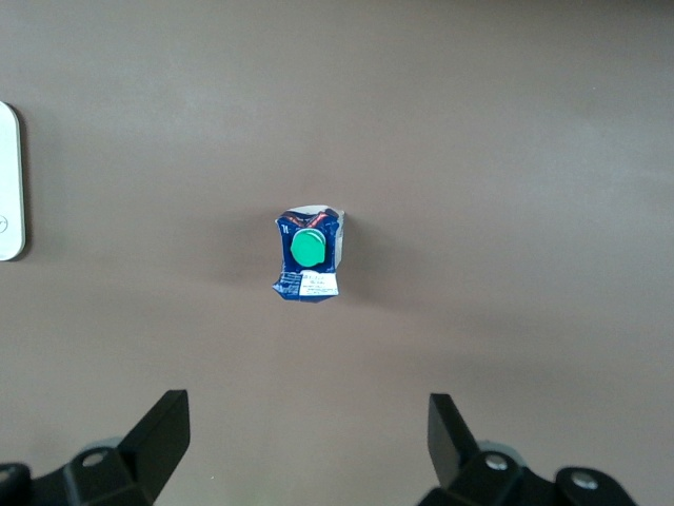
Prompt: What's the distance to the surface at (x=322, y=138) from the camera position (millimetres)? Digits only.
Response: 543

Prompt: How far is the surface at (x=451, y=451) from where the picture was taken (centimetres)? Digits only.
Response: 11.7

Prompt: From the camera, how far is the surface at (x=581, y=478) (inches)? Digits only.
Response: 3.8

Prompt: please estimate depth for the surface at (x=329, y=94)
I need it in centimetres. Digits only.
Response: 53.4

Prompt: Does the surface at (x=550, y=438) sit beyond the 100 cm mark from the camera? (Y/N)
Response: N.

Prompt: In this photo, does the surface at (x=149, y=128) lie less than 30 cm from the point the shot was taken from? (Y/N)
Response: N.

